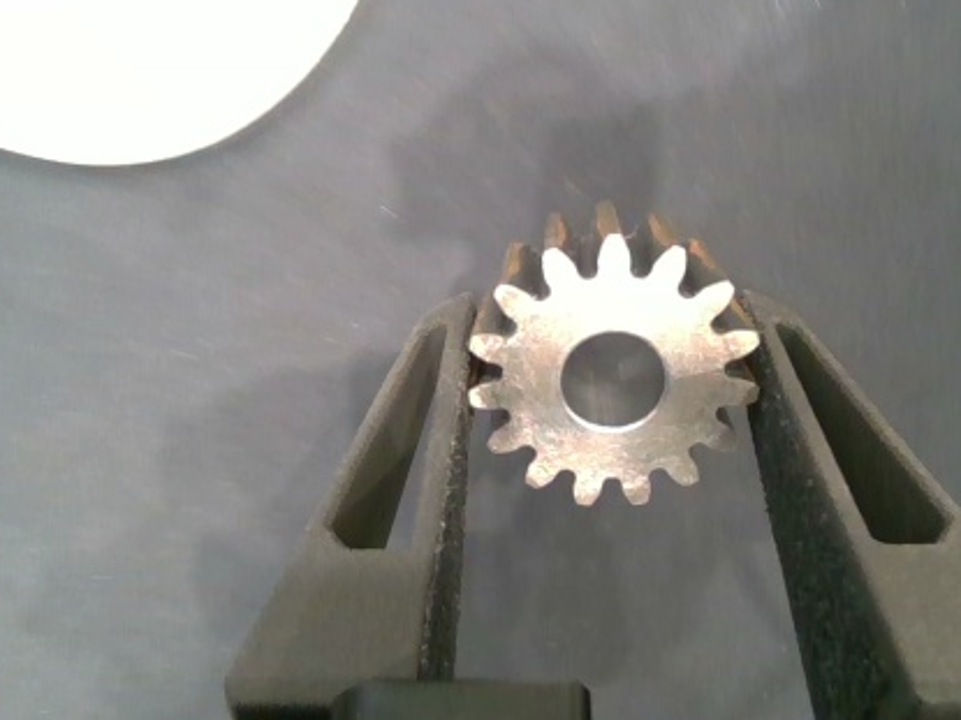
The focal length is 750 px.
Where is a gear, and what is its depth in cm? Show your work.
Pixel: (607, 304)
Edges: (562, 471), (672, 244)
Size in the image = √((672 - 562)² + (471 - 244)²) = 252 px
Real size ≈ 3.6 cm
Distance from the camera = focal length × real size / size in the image = 750 × 3.6 / 252 = 10.7 cm
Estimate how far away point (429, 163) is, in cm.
17.4
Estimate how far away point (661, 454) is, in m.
0.11
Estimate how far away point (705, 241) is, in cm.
17.6
